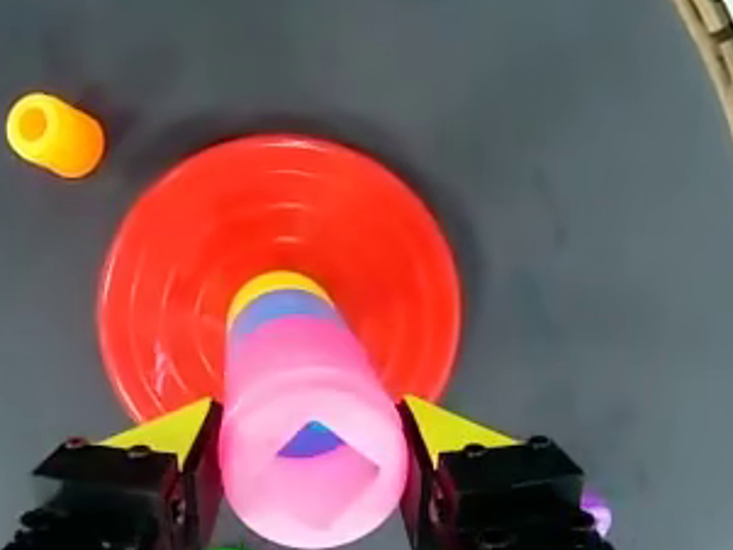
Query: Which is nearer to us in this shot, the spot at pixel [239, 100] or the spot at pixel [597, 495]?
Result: spot at pixel [239, 100]
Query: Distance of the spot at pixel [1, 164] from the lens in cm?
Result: 21.2
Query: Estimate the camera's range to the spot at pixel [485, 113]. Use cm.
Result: 26.1
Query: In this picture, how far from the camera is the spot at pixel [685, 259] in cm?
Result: 29.7
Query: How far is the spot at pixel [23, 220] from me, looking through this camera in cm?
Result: 21.7
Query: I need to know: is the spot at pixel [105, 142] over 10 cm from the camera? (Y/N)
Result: Y
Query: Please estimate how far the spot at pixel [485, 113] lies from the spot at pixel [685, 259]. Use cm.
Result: 17.3
